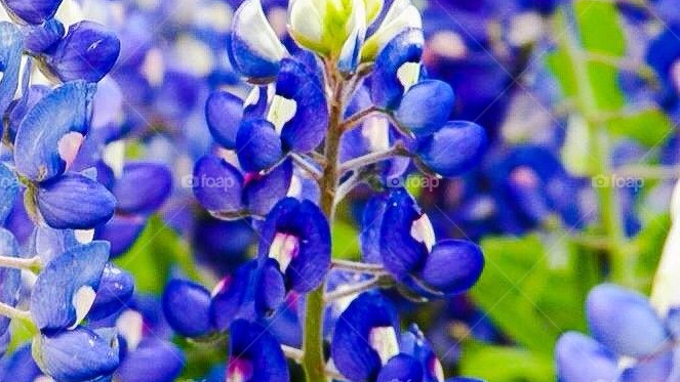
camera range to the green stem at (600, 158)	38.6 cm
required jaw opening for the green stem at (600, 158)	0.4 cm
